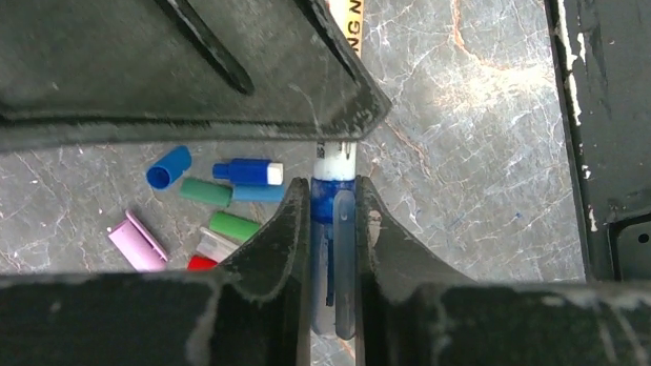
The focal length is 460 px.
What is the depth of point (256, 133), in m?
0.10
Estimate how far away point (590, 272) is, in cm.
28.3
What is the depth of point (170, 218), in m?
0.29
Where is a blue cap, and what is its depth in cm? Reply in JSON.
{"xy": [162, 175], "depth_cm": 25.9}
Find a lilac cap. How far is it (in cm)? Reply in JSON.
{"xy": [131, 238], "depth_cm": 27.5}
